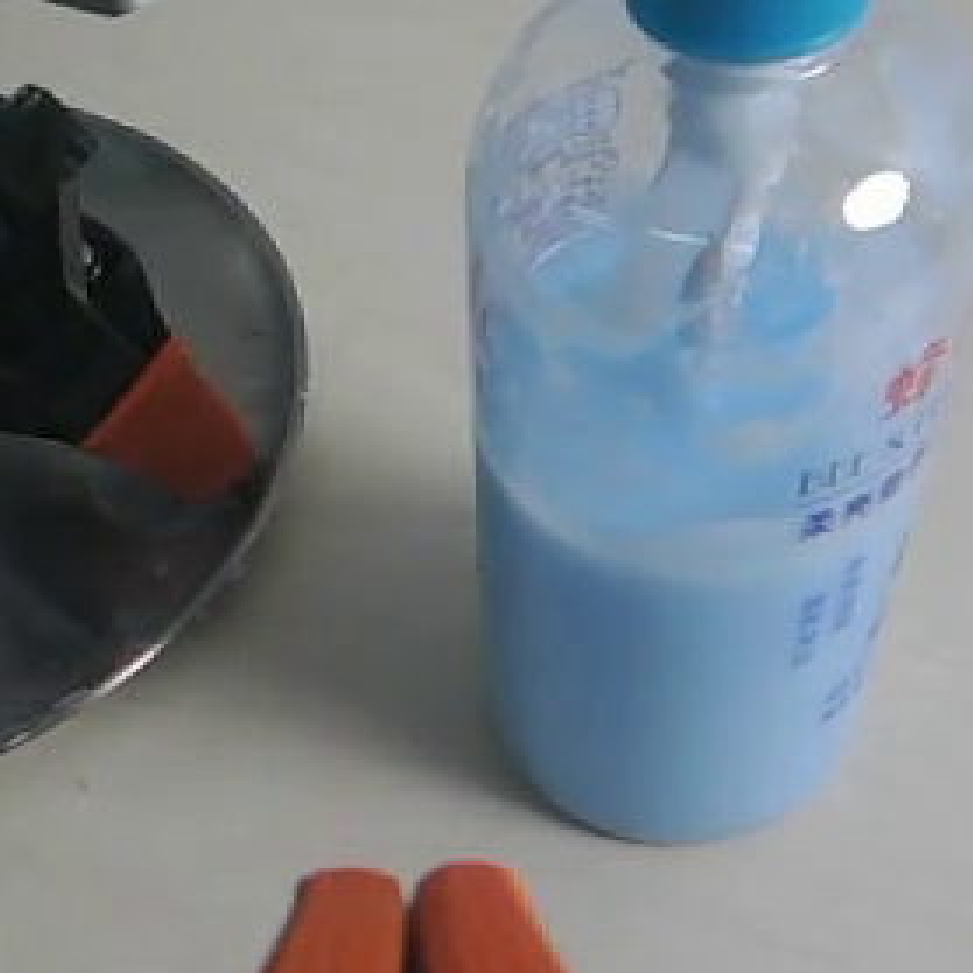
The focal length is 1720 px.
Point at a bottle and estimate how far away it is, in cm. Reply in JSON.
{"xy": [729, 187], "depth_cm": 26.1}
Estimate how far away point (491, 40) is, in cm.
57.2
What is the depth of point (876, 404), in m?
0.28
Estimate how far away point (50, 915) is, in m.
0.39
